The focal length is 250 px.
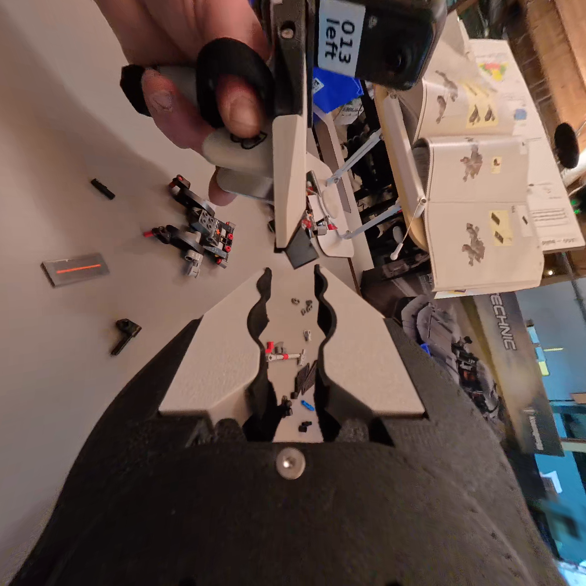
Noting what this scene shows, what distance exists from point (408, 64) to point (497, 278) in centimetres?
35.0

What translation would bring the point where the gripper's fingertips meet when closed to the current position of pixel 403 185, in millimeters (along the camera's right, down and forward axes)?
(176, -157, 240)

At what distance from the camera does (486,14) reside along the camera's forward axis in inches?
191.76

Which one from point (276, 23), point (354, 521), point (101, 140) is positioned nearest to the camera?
point (354, 521)

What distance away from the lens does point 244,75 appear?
12.2 cm

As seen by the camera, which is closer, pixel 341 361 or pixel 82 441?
pixel 341 361

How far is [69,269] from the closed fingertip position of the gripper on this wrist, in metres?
0.147

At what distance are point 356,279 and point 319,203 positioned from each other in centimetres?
19.0

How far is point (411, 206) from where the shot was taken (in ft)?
1.250

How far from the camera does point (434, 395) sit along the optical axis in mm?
67

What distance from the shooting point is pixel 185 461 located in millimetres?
49

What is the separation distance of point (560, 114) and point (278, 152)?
7.304 meters

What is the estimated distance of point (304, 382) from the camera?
32.4cm

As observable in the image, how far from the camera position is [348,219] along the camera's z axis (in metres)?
0.623

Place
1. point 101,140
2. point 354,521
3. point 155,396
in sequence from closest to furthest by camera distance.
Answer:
point 354,521, point 155,396, point 101,140

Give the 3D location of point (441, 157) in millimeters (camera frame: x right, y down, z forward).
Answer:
(221, -202, 366)

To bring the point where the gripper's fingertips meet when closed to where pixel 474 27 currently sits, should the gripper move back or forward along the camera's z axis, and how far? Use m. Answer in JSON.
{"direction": "forward", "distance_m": 4.800}

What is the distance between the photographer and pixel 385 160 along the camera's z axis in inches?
75.06

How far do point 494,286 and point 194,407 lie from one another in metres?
0.472

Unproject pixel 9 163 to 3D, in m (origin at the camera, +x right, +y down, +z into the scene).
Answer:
(-0.176, -0.081, 0.153)

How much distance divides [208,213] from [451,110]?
0.404m

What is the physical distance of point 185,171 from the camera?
0.258 meters

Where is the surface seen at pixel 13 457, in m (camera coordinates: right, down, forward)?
(-0.144, 0.085, 0.127)

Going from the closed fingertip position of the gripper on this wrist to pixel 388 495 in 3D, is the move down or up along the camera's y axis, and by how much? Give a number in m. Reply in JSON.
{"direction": "down", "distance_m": 0.052}

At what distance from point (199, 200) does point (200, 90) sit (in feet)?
0.400

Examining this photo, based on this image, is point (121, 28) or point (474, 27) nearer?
point (121, 28)

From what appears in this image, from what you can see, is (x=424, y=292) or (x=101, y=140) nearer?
(x=101, y=140)
